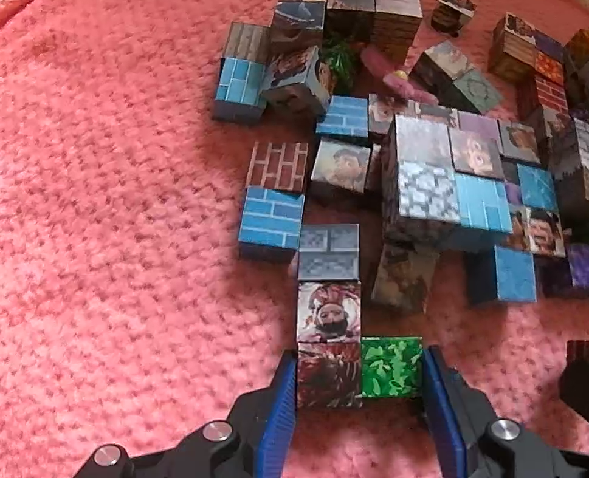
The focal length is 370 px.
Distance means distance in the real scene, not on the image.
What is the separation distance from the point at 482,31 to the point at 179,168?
0.605 ft

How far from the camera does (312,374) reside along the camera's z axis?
0.358 ft

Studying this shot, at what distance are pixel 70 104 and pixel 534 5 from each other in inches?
11.55

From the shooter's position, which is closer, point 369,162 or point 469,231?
point 469,231

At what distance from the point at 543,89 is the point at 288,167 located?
0.458 ft

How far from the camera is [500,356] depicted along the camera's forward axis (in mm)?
131

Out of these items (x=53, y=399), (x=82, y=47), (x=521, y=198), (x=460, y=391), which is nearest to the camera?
(x=460, y=391)

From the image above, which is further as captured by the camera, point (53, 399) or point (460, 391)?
point (53, 399)

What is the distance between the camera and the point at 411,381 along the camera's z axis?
10.9 cm

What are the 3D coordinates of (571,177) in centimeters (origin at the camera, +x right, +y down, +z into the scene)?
(11.4, -2.9, 12.5)

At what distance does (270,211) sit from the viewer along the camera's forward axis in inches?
5.08

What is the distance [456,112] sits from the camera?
0.483ft

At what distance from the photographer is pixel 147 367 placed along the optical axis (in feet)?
0.397

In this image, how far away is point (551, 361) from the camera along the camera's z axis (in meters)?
0.129

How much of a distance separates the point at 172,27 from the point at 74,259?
0.116 metres

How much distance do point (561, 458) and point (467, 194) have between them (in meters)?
0.085

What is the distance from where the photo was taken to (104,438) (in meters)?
0.110

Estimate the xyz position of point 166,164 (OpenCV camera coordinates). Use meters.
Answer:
(-0.052, -0.030, 0.144)

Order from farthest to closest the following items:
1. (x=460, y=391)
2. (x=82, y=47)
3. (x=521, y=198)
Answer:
(x=82, y=47)
(x=521, y=198)
(x=460, y=391)

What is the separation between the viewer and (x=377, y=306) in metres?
0.137

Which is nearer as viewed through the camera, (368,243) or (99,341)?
(99,341)

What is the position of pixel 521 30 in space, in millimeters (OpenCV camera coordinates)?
(121, -124, 161)

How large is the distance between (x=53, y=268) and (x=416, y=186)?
5.35 inches
